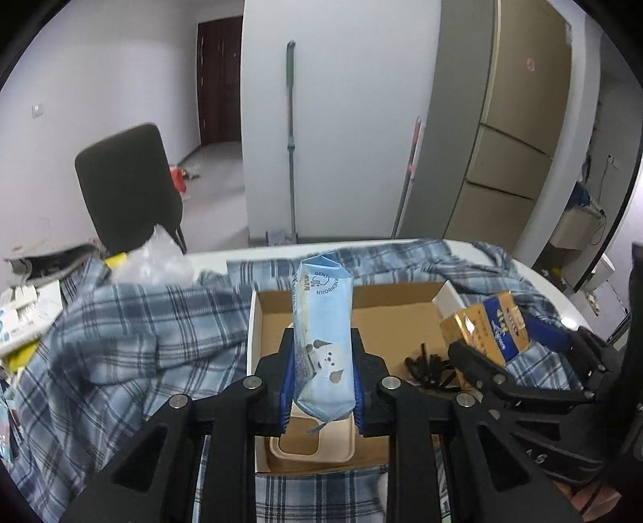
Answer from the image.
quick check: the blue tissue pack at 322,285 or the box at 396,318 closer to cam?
The blue tissue pack is nearer.
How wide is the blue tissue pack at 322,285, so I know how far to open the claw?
Best guess: 2.3 centimeters.
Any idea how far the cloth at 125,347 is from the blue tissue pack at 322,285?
About 21.6 centimeters apart.
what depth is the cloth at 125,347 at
Its depth is about 17.7 centimeters.
